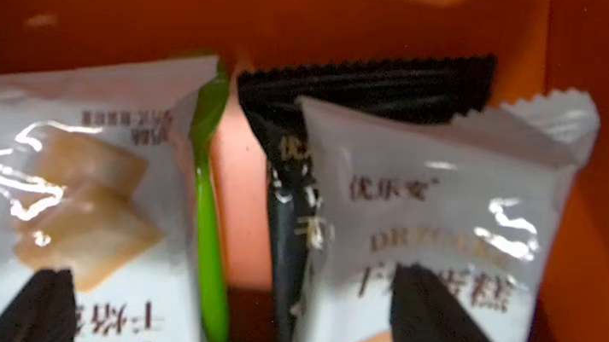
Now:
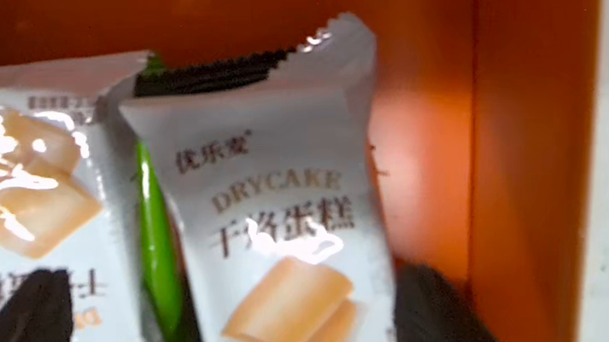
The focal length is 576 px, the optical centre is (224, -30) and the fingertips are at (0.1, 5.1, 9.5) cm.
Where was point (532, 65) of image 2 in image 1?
out of view
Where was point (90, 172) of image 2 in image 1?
[153, 197]
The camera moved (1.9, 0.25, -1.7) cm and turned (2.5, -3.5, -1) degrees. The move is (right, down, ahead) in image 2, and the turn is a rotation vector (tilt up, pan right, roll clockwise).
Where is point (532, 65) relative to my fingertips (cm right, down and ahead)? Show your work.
Same point in image 1: out of view, so can't triangulate
Depth by eye ≈ 10.6 cm
Right of the camera ≈ 5.7 cm
Down from the camera ≈ 1.6 cm
From the fingertips = (right, down, depth) − fingertips = (5.7, 1.6, 10.6) − (0.1, 5.1, 9.5) = (5.6, -3.5, 1.1) cm
Would the fingertips close on that exact spot? no
